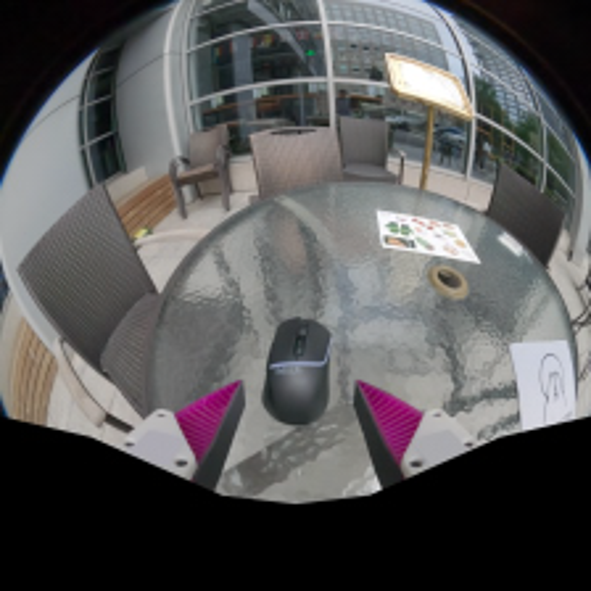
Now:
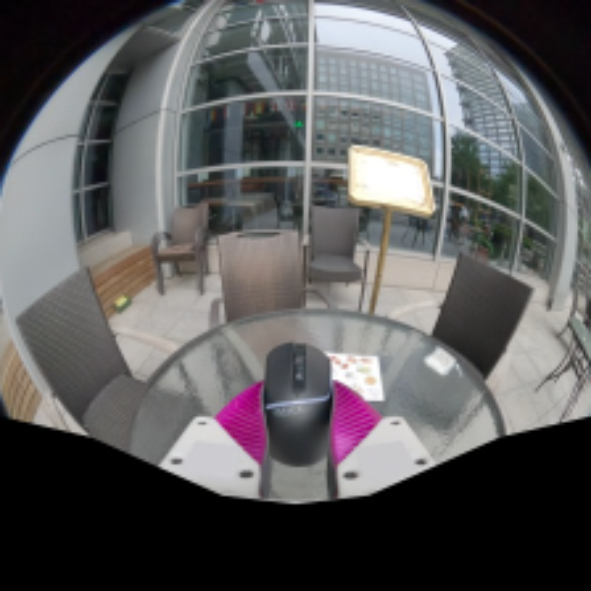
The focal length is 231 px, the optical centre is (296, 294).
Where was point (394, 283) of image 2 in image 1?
hidden
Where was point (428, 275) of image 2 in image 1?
[460, 192]
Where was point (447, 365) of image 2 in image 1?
[517, 248]
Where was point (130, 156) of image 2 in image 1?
[136, 100]
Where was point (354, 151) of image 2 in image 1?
[389, 57]
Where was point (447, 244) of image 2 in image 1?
[474, 169]
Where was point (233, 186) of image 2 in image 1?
[249, 108]
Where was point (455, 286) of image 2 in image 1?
[498, 193]
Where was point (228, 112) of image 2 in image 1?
[234, 46]
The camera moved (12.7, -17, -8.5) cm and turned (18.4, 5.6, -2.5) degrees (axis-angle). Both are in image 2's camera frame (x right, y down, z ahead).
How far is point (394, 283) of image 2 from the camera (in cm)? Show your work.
Match in image 1: hidden, so can't triangulate
Depth ≈ 282.7 cm
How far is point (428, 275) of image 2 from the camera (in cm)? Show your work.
Match in image 1: (460, 192)
Lens distortion: too large to triangulate
Depth ≈ 272.0 cm
